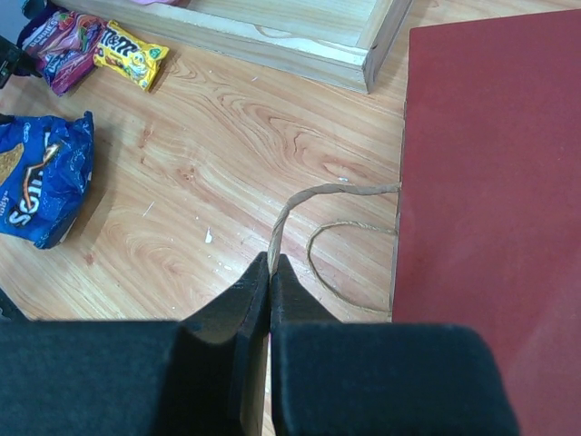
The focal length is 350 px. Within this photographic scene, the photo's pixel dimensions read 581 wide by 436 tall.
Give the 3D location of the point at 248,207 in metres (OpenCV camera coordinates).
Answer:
(-0.043, -0.009, 0.383)

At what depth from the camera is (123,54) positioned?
1.504 feet

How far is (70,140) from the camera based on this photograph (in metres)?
0.428

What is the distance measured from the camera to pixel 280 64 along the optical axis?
1.269 ft

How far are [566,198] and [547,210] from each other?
0.011 m

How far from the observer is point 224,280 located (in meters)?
0.377

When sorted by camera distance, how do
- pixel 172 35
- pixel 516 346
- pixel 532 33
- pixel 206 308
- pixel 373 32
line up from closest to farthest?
pixel 206 308
pixel 516 346
pixel 532 33
pixel 373 32
pixel 172 35

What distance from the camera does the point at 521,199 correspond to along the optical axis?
0.176 meters

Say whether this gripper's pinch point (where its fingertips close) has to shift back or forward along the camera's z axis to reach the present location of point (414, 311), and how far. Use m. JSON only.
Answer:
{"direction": "forward", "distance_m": 0.027}

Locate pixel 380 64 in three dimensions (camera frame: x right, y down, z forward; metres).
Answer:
(0.094, -0.152, 0.355)

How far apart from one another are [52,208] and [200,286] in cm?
22.6

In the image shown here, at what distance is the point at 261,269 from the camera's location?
120mm

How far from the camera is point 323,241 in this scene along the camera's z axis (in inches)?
13.76

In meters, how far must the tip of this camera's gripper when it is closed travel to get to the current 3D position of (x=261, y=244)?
0.223

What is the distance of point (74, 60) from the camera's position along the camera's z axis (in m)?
0.488

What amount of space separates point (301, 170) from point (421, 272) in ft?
0.699

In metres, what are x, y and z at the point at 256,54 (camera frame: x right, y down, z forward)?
(-0.035, -0.179, 0.390)

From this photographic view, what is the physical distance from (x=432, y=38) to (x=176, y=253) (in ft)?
1.062

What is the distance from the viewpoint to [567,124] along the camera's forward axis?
0.596ft

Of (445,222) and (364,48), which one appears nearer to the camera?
(445,222)

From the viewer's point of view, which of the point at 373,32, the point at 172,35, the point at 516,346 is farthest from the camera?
the point at 172,35

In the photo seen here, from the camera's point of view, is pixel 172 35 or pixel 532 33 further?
pixel 172 35

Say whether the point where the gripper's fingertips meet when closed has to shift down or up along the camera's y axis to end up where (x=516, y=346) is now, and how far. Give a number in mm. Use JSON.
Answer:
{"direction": "down", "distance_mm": 41}

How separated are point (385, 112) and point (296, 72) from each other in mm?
109

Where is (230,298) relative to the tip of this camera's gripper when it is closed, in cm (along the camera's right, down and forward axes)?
(-0.9, 0.2, -5.6)

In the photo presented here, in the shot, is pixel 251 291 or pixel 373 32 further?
pixel 373 32
